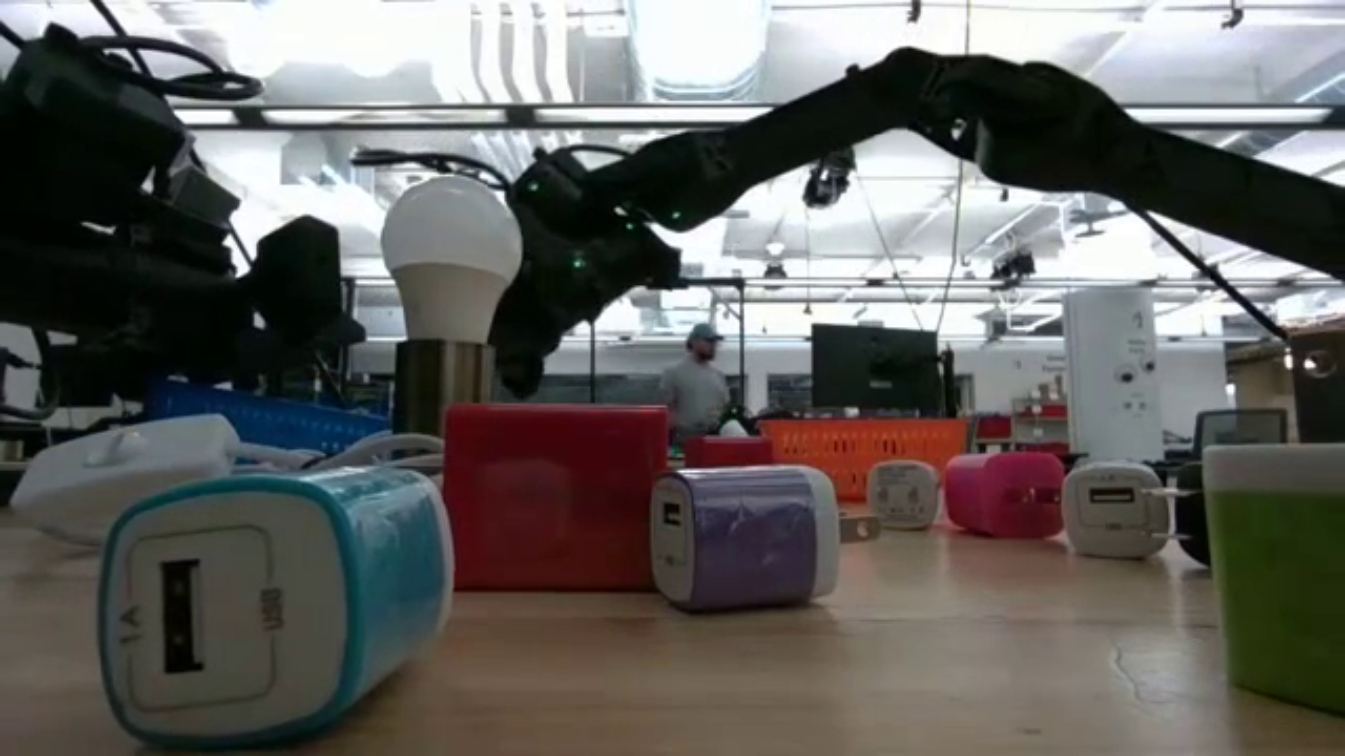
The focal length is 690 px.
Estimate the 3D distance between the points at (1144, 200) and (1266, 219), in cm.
6.4
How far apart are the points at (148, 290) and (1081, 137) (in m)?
0.537
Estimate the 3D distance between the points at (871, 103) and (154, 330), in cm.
46.3
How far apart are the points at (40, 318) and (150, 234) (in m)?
0.066
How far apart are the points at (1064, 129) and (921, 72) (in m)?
0.100
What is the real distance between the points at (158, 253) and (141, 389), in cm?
10.8
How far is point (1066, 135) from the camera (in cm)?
42.3
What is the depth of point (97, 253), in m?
0.338
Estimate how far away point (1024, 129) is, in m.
0.432
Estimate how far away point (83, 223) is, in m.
0.328
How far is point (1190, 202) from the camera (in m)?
0.418
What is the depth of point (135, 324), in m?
0.349
